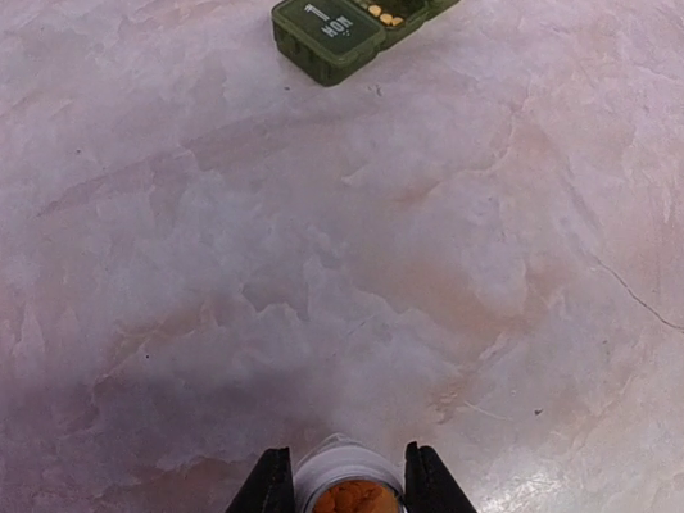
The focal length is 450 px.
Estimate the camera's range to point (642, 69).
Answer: 19.4 cm
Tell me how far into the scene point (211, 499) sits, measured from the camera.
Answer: 12.9 cm
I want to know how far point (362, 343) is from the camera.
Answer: 14.7 cm
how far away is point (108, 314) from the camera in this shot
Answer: 14.4 cm
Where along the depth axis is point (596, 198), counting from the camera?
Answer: 16.8 cm
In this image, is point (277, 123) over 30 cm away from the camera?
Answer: nope
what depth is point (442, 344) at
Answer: 14.9 cm
